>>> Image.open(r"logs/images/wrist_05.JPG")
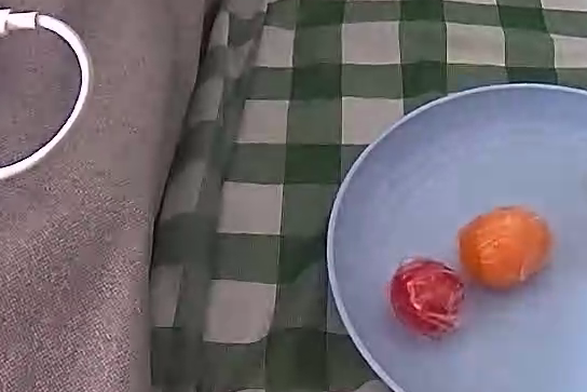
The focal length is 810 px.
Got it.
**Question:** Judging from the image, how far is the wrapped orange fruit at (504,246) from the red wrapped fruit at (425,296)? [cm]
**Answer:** ~4.1 centimetres.

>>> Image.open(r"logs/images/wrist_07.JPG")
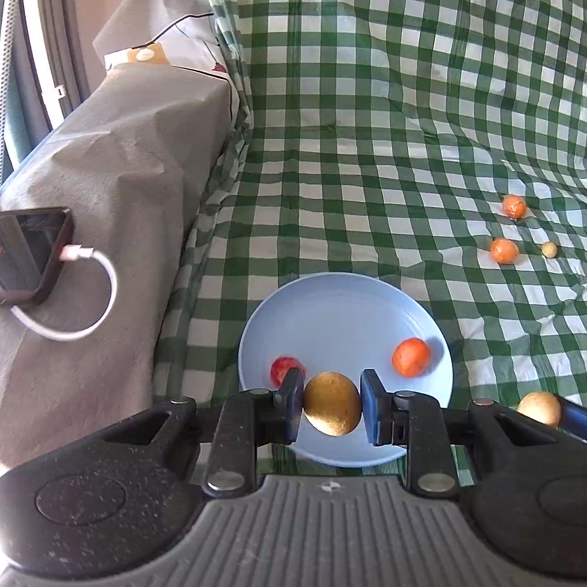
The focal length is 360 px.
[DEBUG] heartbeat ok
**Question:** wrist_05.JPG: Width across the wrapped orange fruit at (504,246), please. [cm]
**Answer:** ~4.2 centimetres.

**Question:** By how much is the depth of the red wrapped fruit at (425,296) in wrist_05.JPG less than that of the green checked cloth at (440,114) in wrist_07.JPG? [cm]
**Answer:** 23.9 centimetres.

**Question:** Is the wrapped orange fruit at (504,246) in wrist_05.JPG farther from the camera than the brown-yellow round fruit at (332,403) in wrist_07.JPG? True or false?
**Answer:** True.

